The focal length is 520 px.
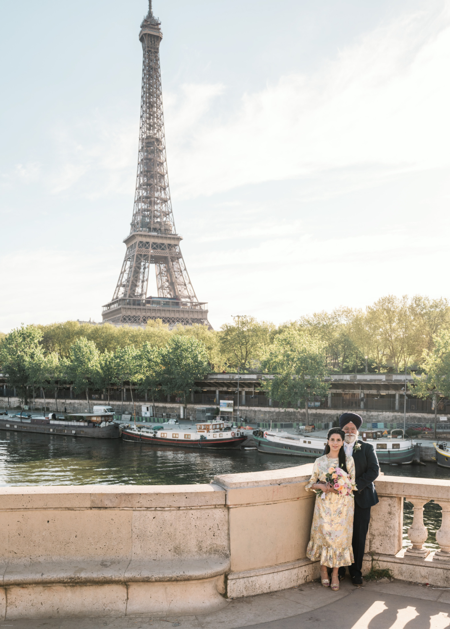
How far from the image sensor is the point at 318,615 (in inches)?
217

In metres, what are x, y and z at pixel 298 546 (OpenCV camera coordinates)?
(0.90, 2.84, 6.35)

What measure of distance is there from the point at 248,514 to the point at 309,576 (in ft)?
4.30

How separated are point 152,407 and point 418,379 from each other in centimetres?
3821

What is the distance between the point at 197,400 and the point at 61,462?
32533 millimetres

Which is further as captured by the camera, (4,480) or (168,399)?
(168,399)

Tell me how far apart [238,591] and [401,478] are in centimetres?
268

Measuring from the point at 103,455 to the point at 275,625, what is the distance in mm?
46508

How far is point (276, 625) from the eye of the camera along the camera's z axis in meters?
5.30

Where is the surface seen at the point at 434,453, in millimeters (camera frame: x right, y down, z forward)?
(17701, 11735, 43906)

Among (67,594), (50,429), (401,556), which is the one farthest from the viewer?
(50,429)

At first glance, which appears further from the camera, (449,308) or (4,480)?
(449,308)

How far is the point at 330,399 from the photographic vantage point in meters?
64.8

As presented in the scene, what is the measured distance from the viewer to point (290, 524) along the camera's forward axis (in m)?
6.27

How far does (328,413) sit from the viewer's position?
205ft

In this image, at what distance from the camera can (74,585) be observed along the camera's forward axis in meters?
5.46

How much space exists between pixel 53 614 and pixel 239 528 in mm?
2131

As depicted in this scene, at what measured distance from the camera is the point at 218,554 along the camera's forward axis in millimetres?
5832

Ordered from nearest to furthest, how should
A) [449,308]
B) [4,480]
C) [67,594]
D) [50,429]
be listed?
[67,594], [4,480], [50,429], [449,308]

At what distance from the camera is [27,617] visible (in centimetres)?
539

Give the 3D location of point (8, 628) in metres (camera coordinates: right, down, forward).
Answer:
(-2.14, 3.12, 5.14)

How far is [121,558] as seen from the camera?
18.7 feet

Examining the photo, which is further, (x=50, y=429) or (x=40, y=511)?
(x=50, y=429)
